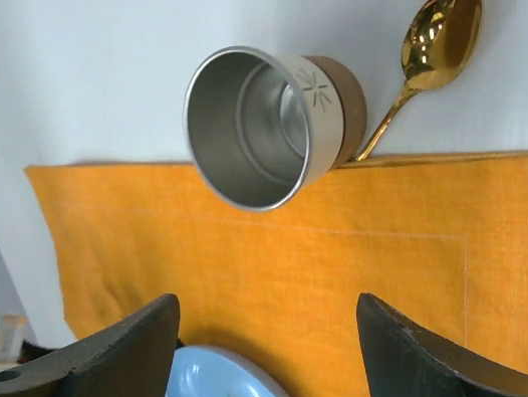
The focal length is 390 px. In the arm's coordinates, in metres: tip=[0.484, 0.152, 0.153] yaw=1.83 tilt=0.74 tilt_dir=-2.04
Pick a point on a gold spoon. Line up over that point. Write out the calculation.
Gold spoon: pixel (441, 37)
Where the gripper would land: (384, 211)
Gap right in the picture ≈ 0.024 m
Gap up in the picture ≈ 0.095 m
Picture right, in the arm's axes = (cos(yaw), sin(yaw)) = (cos(1.83), sin(1.83)) = (-0.256, 0.967)
Picture up, in the arm's axes = (-sin(yaw), cos(yaw)) = (-0.967, -0.256)
Move = gap right × picture right + gap up × picture up = 0.024 × (-0.256, 0.967) + 0.095 × (-0.967, -0.256) = (-0.098, -0.001) m
New position = tip + move = (0.484, 0.152) + (-0.098, -0.001) = (0.386, 0.151) m
Length of the move = √((-0.098)² + (-0.001)²) = 0.098 m
Lined up to begin with (within 0.02 m)? 0.098 ≥ 0.02, so no
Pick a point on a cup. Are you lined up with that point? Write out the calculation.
Cup: pixel (271, 121)
Where the gripper would land: (384, 211)
Gap right in the picture ≈ -0.072 m
Gap up in the picture ≈ 0.051 m
Picture right, in the arm's axes = (cos(yaw), sin(yaw)) = (cos(1.83), sin(1.83)) = (-0.256, 0.967)
Picture up, in the arm's axes = (-sin(yaw), cos(yaw)) = (-0.967, -0.256)
Move = gap right × picture right + gap up × picture up = -0.072 × (-0.256, 0.967) + 0.051 × (-0.967, -0.256) = (-0.031, -0.083) m
New position = tip + move = (0.484, 0.152) + (-0.031, -0.083) = (0.453, 0.069) m
Length of the move = √((-0.031)² + (-0.083)²) = 0.089 m
Lined up (within 0.02 m)? 0.089 ≥ 0.02, so no
